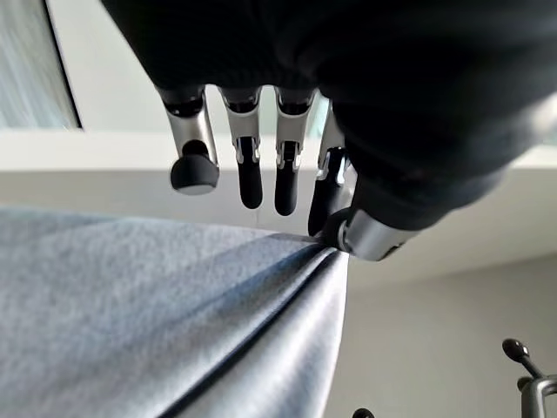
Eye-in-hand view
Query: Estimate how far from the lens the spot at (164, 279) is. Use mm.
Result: ~87 millimetres.
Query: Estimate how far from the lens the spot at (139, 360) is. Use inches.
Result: ~2.9 inches.
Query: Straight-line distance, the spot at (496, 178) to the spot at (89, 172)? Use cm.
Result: ~42.9 centimetres.
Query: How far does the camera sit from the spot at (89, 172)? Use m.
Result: ~0.359 metres.
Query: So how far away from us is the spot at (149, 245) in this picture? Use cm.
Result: ~9.0 centimetres.
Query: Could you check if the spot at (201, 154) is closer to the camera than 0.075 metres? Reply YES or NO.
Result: NO.
